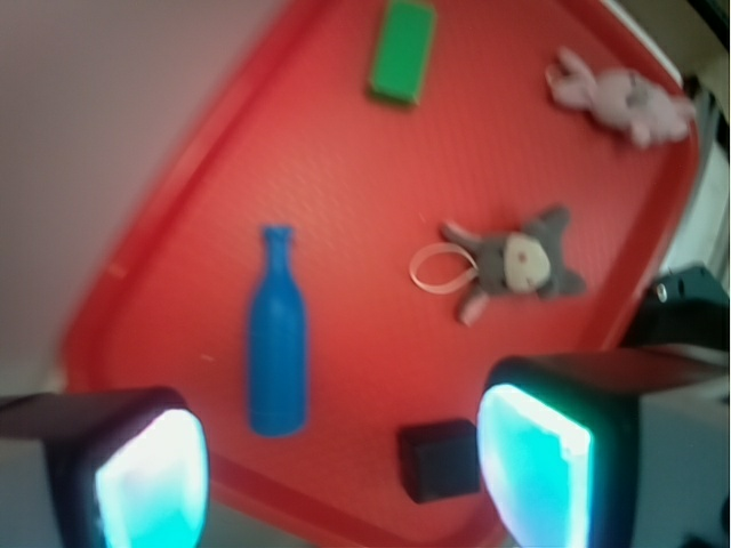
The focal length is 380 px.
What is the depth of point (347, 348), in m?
0.225
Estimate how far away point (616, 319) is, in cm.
25.5
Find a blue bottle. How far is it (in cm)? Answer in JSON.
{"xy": [279, 336], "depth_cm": 18.9}
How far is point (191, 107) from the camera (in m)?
0.196
